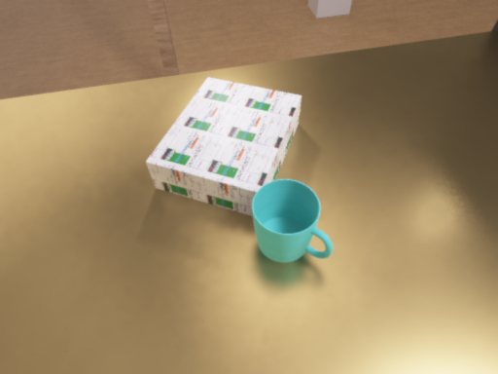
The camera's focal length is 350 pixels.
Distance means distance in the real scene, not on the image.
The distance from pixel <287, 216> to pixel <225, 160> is 0.133 metres.
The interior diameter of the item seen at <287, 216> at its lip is 0.088 metres.
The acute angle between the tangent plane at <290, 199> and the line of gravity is 4°.
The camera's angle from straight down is 38°.
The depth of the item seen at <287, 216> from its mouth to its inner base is 0.086 metres.
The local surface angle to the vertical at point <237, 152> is 90°.
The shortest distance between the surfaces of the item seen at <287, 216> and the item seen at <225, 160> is 0.007 metres.
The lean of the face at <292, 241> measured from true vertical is 2°.
